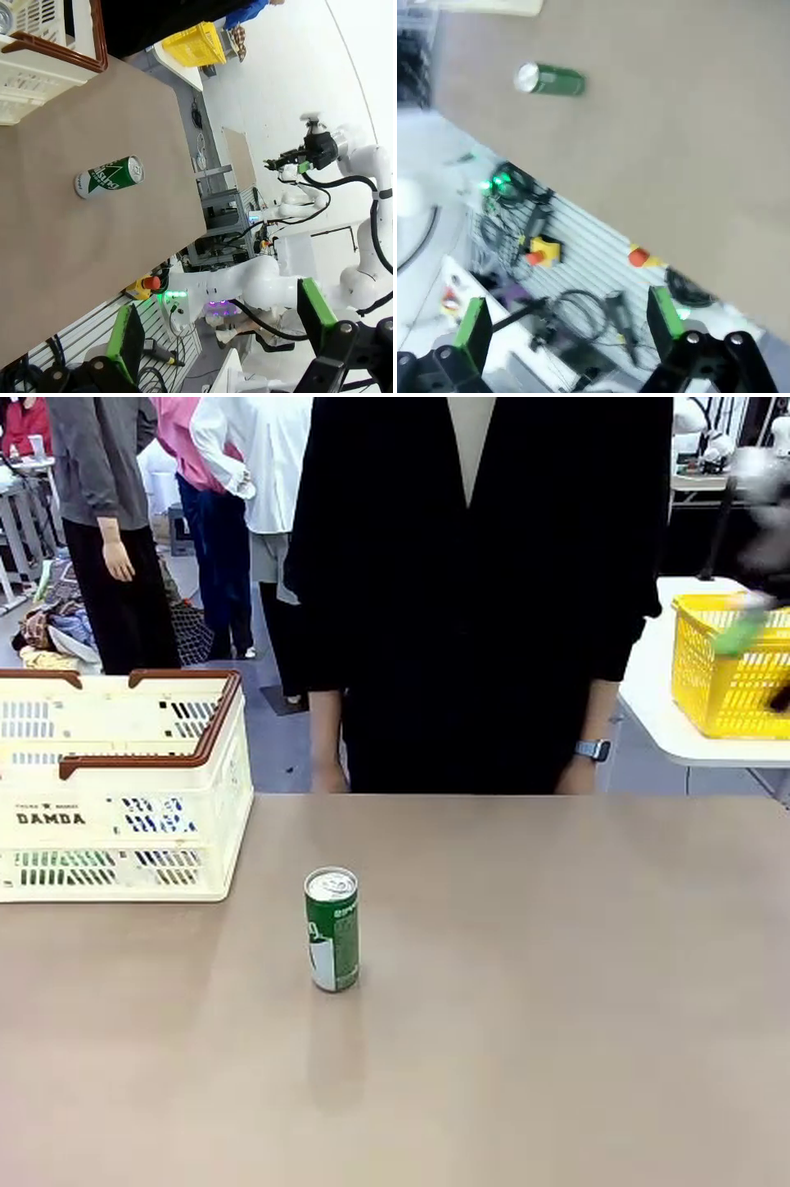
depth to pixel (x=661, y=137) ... 0.482 meters.
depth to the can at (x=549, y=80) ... 0.460 meters.
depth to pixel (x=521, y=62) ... 0.611 meters.
